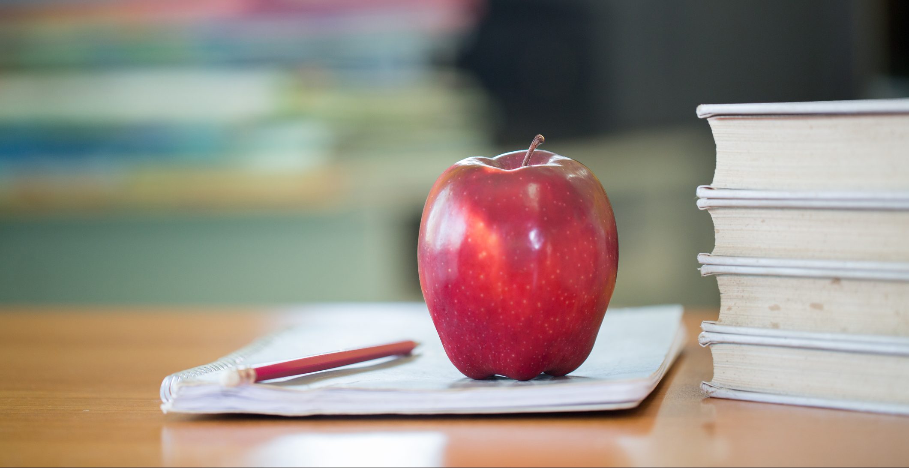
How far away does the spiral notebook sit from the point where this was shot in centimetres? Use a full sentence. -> In camera coordinates, the spiral notebook has a depth of 53.1 centimeters.
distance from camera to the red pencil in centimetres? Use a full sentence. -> The camera is separated from the red pencil by 50.6 centimeters.
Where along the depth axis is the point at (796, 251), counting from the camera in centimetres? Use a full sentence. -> The distance between the lens and the point at (796, 251) is 46.3 centimeters.
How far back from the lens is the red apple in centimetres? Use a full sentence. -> The distance between the camera and the red apple comes out to 48.5 centimeters.
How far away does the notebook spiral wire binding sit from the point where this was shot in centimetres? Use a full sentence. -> From the viewpoint of this photo, the notebook spiral wire binding is 52.9 centimeters away.
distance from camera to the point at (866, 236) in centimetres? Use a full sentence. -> From the look of it, the point at (866, 236) is 45.1 centimeters from the camera.
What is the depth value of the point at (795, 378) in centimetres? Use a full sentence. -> The point at (795, 378) has a depth from the camera of 47.0 centimeters.
